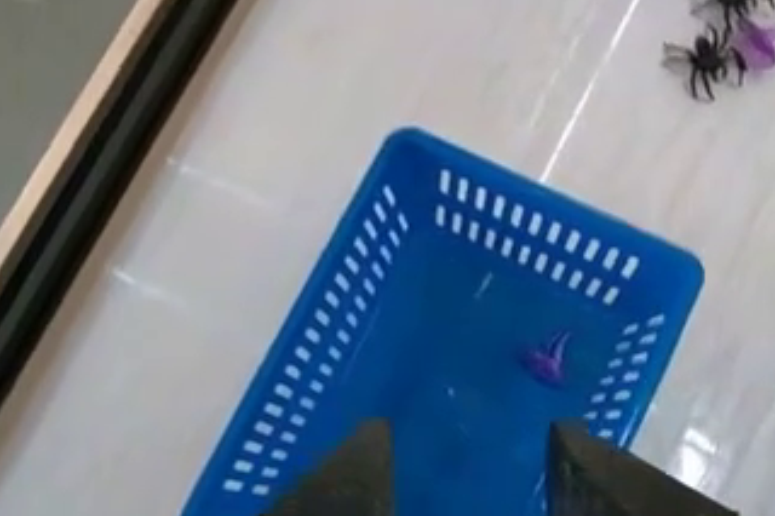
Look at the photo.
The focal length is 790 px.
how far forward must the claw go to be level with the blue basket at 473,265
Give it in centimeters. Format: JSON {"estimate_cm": 20.1}
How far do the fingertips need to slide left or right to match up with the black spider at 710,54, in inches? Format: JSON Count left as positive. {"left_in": -4.6}
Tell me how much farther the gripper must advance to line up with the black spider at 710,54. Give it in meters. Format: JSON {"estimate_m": 0.244}
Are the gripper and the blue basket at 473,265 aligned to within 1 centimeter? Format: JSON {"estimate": false}
